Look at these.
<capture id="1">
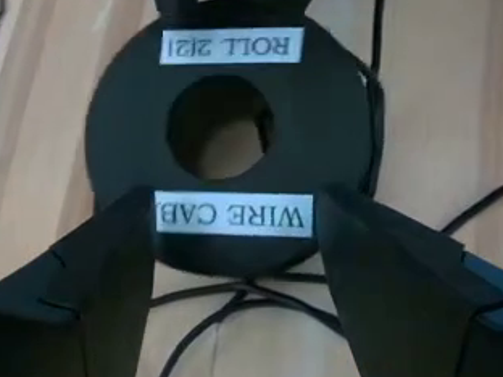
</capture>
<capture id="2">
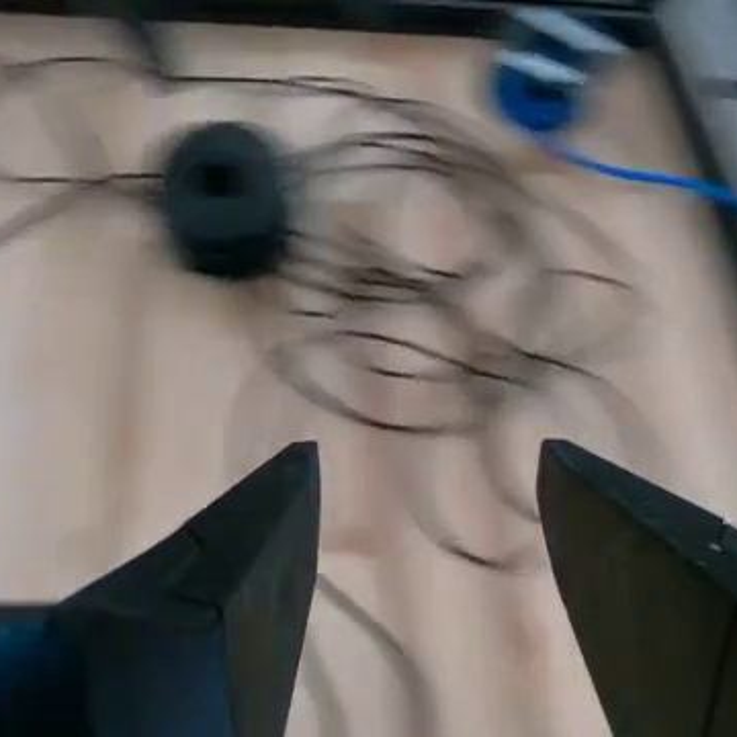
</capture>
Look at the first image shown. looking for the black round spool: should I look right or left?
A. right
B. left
B.
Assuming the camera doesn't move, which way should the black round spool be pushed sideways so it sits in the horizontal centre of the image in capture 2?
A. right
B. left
A.
